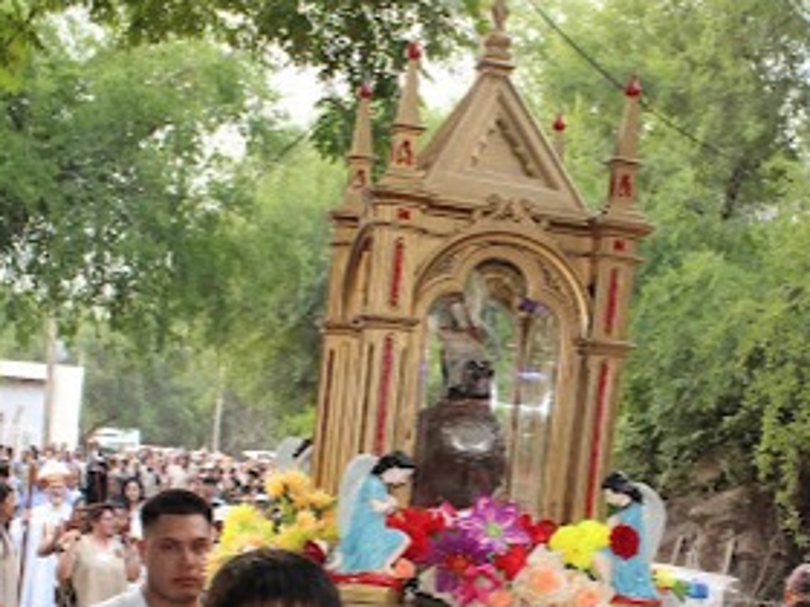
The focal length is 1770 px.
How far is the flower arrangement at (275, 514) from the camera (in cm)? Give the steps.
Opposite edges: (216, 520), (337, 520)
Physical size ≈ 34.8 cm
Size in pixels = 337 - 216 = 121 px
Distance = focal length × physical size / size in pixels = 1770 × 34.8 / 121 = 509.1 cm
